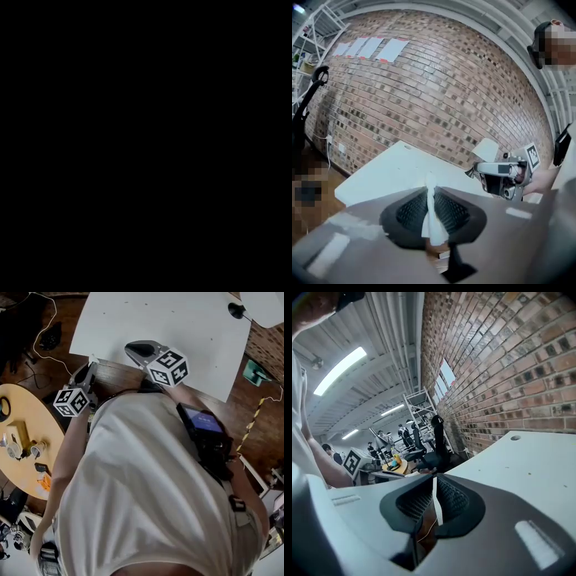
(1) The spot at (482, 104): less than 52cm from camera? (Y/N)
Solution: N
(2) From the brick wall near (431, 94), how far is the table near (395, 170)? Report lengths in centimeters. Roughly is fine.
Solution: That's roughly 62cm.
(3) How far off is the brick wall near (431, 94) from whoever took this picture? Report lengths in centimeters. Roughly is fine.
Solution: Approximately 64cm.
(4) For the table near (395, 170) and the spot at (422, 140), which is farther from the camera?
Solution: The spot at (422, 140), it's more distant.
